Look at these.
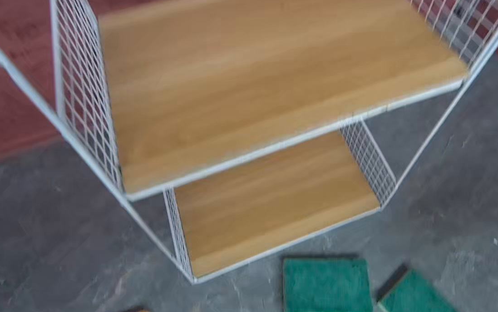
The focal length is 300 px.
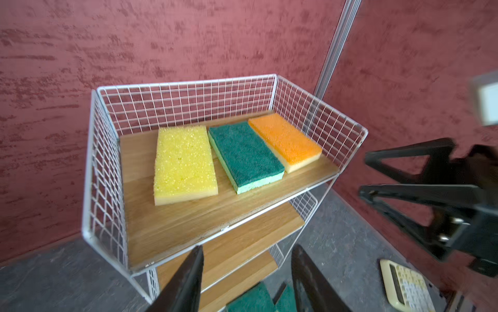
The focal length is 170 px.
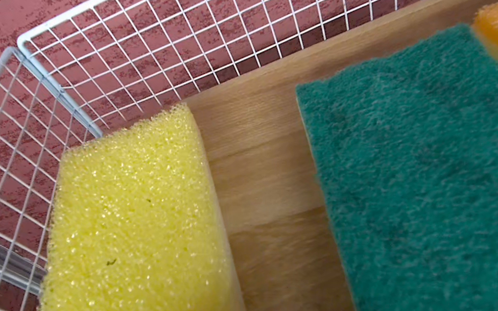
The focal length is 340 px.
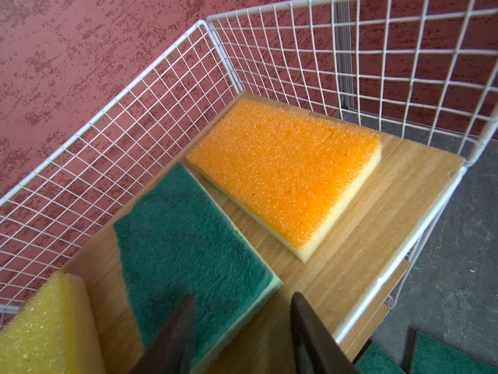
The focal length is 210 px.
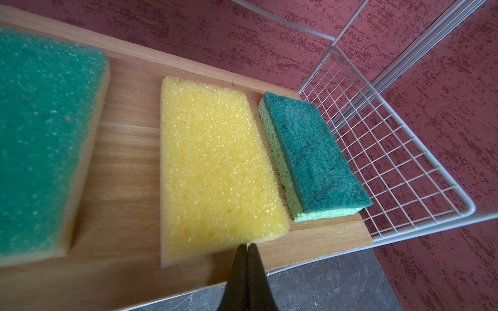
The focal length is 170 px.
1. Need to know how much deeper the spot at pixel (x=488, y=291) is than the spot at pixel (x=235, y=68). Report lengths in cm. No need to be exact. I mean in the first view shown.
11
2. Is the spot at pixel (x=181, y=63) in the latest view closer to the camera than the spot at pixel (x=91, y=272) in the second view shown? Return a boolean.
true
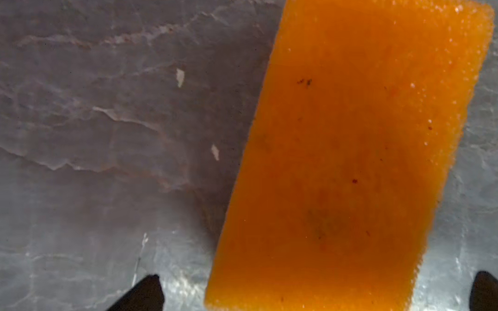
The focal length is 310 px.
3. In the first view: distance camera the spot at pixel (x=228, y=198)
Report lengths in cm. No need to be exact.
47
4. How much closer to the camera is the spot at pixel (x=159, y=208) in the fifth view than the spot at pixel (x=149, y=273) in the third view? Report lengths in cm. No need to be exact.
2
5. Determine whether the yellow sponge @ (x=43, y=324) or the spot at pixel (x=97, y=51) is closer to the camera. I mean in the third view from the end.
yellow sponge @ (x=43, y=324)
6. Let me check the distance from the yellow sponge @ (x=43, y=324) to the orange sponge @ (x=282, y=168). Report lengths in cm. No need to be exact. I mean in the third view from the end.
17
